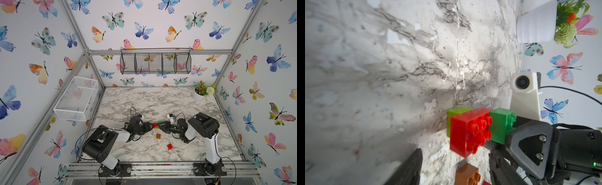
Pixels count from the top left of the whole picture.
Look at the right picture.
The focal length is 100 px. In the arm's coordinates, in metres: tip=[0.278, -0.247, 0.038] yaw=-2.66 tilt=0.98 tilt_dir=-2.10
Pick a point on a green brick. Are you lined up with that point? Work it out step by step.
Green brick: at (501, 125)
Spot straight below the gripper: (436, 144)
Offset right in the image ≈ 0.046 m
Offset up in the image ≈ 0.018 m
Image right, in the arm's axes = (cos(yaw), sin(yaw)) = (cos(-2.66), sin(-2.66)) = (-0.886, -0.463)
Image up, in the arm's axes = (-sin(yaw), cos(yaw)) = (0.463, -0.886)
Move = offset right · image right + offset up · image up = 0.046 · (-0.886, -0.463) + 0.018 · (0.463, -0.886) = (-0.032, -0.037) m
New position = tip + move = (0.278, -0.247) + (-0.032, -0.037) = (0.246, -0.284) m
Length of the move = √((-0.032)² + (-0.037)²) = 0.049 m
Lined up (within 0.02 m)? 0.049 ≥ 0.02, so no
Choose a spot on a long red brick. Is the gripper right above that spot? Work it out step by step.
Long red brick: at (466, 133)
Spot straight below the gripper: (436, 144)
Offset right in the image ≈ 0.002 m
Offset up in the image ≈ 0.019 m
Image right, in the arm's axes = (cos(yaw), sin(yaw)) = (cos(-2.66), sin(-2.66)) = (-0.886, -0.463)
Image up, in the arm's axes = (-sin(yaw), cos(yaw)) = (0.463, -0.886)
Move = offset right · image right + offset up · image up = 0.002 · (-0.886, -0.463) + 0.019 · (0.463, -0.886) = (0.007, -0.018) m
New position = tip + move = (0.278, -0.247) + (0.007, -0.018) = (0.285, -0.265) m
Length of the move = √(0.007² + (-0.018)²) = 0.019 m
Lined up (within 0.02 m)? 0.019 < 0.02, so yes
